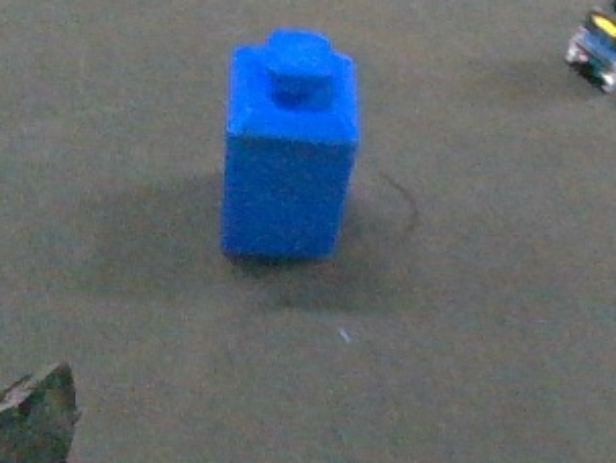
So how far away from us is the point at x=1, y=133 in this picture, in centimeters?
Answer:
Looks like 36.5 cm.
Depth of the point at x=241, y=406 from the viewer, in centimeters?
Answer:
Estimated at 29.4 cm.
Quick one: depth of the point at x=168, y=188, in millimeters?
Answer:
It's about 354 mm away.
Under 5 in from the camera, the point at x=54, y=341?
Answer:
Nope
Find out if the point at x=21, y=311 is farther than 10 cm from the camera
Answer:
Yep
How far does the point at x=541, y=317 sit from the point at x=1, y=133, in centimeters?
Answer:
Around 24.4 cm, point to point.
